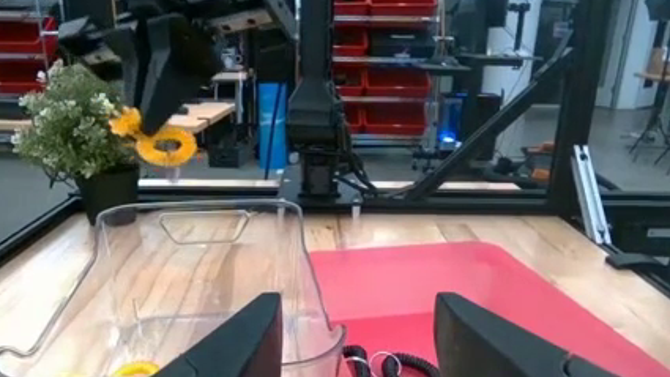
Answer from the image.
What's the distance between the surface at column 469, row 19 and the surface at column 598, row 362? 384cm
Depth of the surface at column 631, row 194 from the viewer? 72cm
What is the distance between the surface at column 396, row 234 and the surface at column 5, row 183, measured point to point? 341cm
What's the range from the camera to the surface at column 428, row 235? 69cm
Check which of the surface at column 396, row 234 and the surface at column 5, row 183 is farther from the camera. the surface at column 5, row 183
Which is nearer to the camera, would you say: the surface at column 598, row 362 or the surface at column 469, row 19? the surface at column 598, row 362
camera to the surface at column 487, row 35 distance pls 386cm
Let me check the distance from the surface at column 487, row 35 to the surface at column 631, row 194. 341cm
